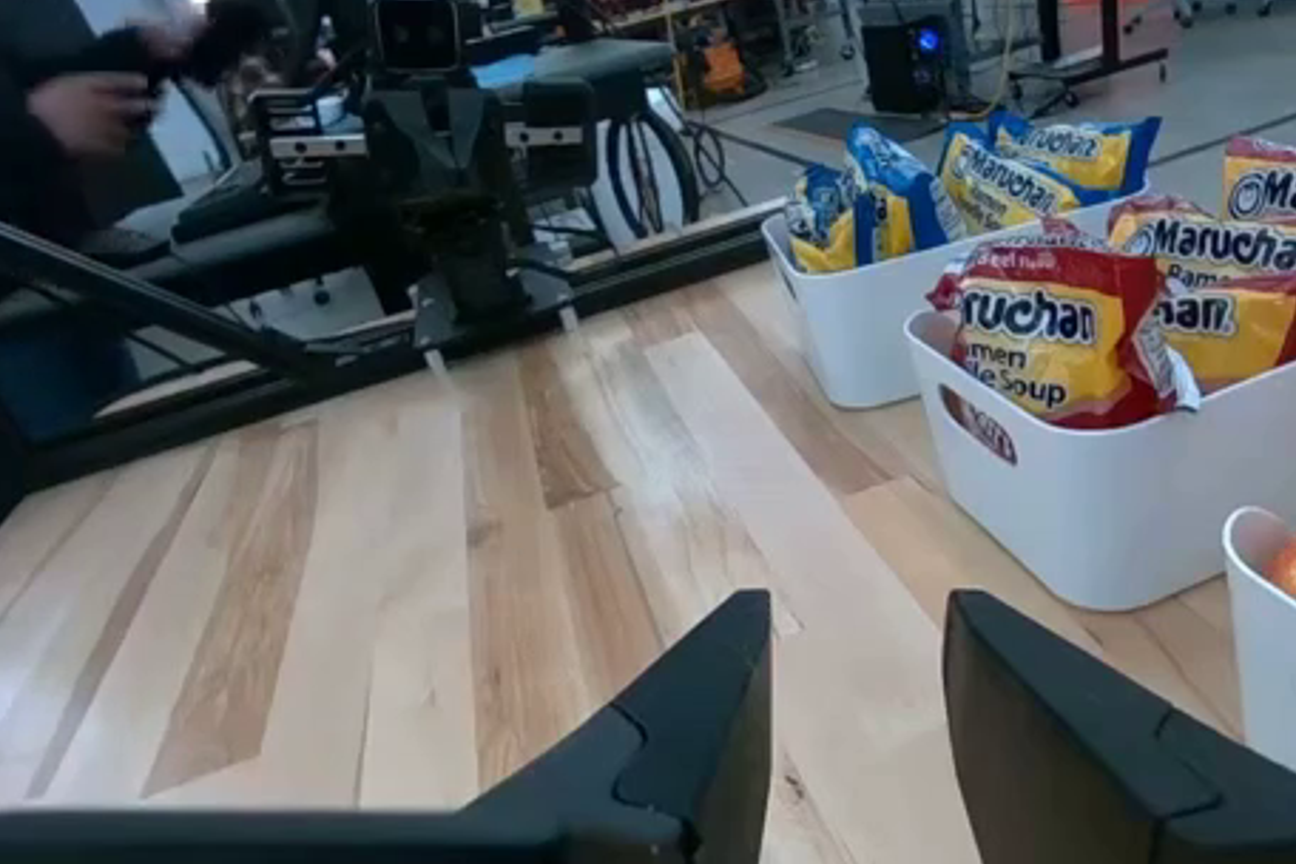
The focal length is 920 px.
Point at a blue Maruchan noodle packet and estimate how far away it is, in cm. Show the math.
Location: (1092, 154)
Edge pixels: (997, 151), (1145, 156)
Apparent size = √((1145 − 997)² + (156 − 151)²) = 148 px
Physical size ≈ 8.7 cm
Distance from the camera = focal length × physical size ÷ apparent size = 920 × 8.7 ÷ 148 = 54.1 cm
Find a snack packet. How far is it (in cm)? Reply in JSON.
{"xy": [1283, 180], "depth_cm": 36.4}
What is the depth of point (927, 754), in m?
0.29
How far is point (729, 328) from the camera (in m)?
0.65
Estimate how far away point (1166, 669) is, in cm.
29.9
